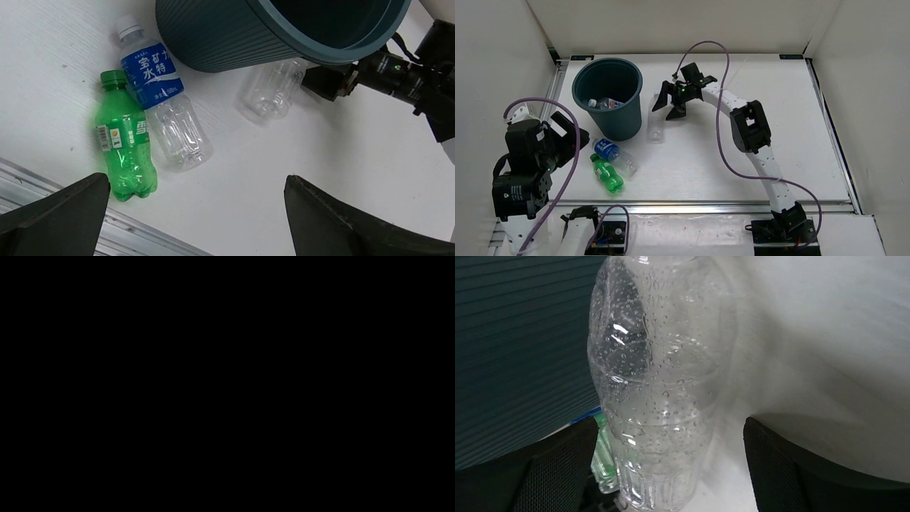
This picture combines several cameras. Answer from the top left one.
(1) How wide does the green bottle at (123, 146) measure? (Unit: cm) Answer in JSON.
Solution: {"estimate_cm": 5.9}
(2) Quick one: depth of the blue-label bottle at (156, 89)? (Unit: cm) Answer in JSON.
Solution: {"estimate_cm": 39.0}
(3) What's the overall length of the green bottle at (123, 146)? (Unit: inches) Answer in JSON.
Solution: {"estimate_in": 6.1}
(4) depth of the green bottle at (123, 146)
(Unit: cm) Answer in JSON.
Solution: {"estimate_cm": 37.7}
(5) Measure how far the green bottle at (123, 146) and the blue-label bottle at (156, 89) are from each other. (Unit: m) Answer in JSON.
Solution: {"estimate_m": 0.079}
